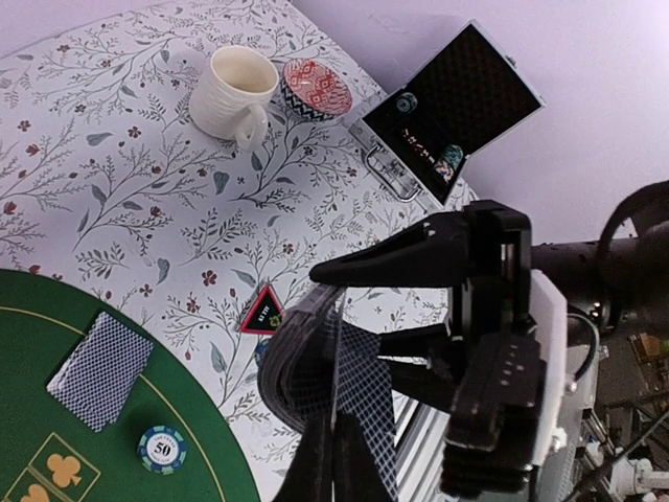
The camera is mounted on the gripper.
Q: Need to know the nearer one: the spot at (62, 245) or the spot at (158, 161).
A: The spot at (62, 245).
Q: what is distance between the spot at (256, 145) and the spot at (493, 443)
(in cm) Roughly is fine.
A: 40 cm.
Q: Figure out whether the spot at (256, 145) or the spot at (493, 443) is nearer the camera.
A: The spot at (493, 443).
Q: Tell me how far into the scene the spot at (371, 181) sits, measured from the camera. (in cm) Roughly is fine.
A: 55 cm.
Q: Tell me the distance from the viewpoint to the spot at (53, 135). (in cm) Roughly is fine.
A: 31 cm.
Q: Q: distance between the spot at (62, 245) and the spot at (158, 161) in cm? Roughly is fine.
A: 15 cm.
Q: Taking depth into account, what's the distance between the spot at (340, 22) and the spot at (371, 181) in cm? Roughly is fine.
A: 43 cm.
